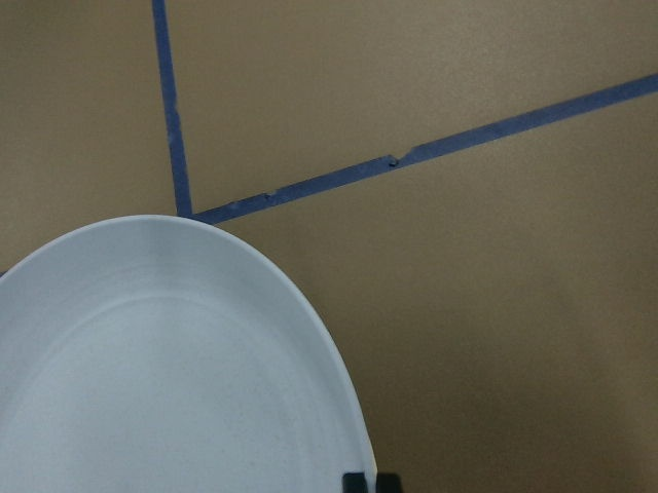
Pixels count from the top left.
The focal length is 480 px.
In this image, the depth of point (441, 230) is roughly 25.0 cm.
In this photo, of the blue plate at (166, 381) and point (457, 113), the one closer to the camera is the blue plate at (166, 381).
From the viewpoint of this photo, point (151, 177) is 30.7 cm away.
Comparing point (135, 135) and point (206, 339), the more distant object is point (135, 135).
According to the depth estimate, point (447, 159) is 26.0 cm from the camera.
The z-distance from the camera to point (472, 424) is 22.0 cm.
